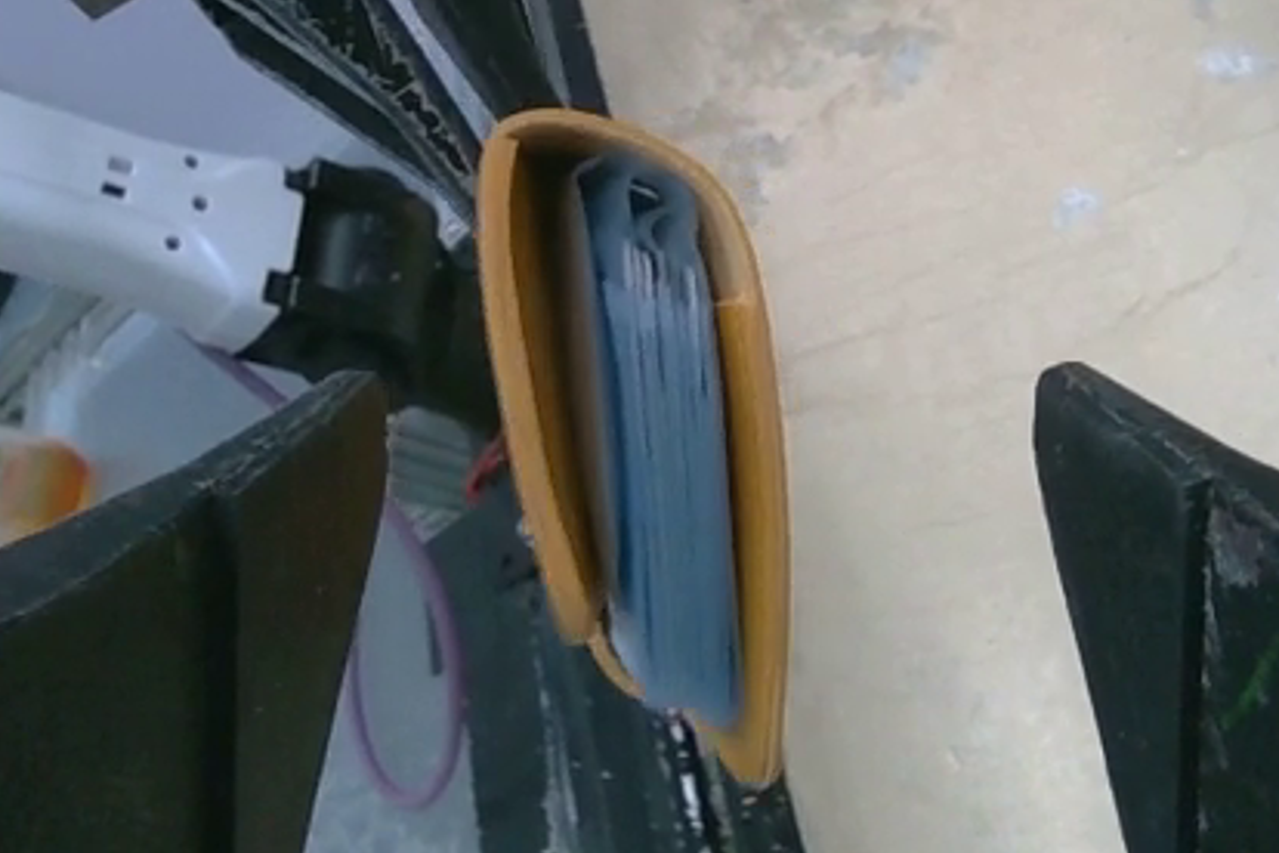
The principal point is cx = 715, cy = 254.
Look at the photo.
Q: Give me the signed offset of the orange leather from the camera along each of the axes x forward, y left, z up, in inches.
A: (5.7, 0.9, 0.5)
